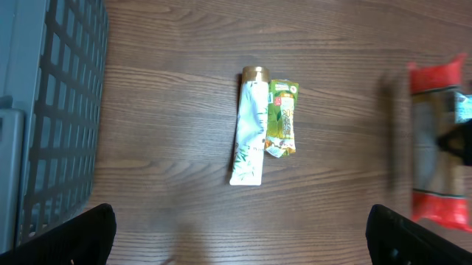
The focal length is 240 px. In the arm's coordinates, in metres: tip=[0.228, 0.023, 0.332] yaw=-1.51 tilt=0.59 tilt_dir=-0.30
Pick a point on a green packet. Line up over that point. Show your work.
Green packet: at (282, 88)
Spot straight below the gripper: (192, 168)
Gap right in the picture ≈ 0.153 m
Gap up in the picture ≈ 0.145 m
Picture right, in the arm's axes = (cos(yaw), sin(yaw)) = (cos(-1.51), sin(-1.51)) = (0.061, -0.998)
Picture up, in the arm's axes = (-sin(yaw), cos(yaw)) = (0.998, 0.061)
Move = gap right × picture right + gap up × picture up = 0.153 × (0.061, -0.998) + 0.145 × (0.998, 0.061) = (0.154, -0.144) m
New position = tip + move = (0.228, 0.023) + (0.154, -0.144) = (0.382, -0.121) m
Length of the move = √(0.154² + (-0.144)²) = 0.211 m
Already lined up (within 0.02 m)? 0.211 ≥ 0.02, so no
